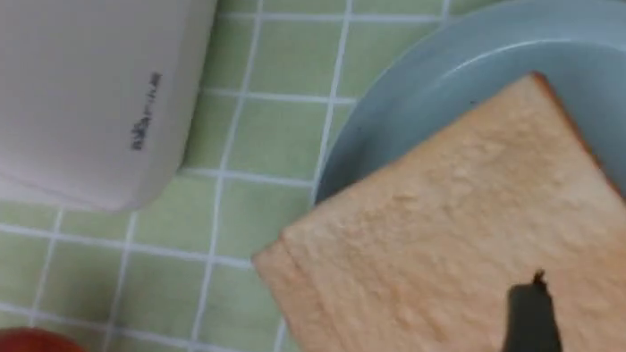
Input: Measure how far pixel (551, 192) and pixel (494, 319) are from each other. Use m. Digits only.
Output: 0.048
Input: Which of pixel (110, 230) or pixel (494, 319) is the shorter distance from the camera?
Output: pixel (494, 319)
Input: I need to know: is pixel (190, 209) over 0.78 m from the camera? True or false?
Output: False
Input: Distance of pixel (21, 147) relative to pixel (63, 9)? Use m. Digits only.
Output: 0.053
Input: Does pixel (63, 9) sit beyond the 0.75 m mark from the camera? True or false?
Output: False
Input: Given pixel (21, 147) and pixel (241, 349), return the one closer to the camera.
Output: pixel (21, 147)
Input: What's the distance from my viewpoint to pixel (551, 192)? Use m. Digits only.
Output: 0.276
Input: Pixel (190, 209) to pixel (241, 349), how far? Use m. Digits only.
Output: 0.073
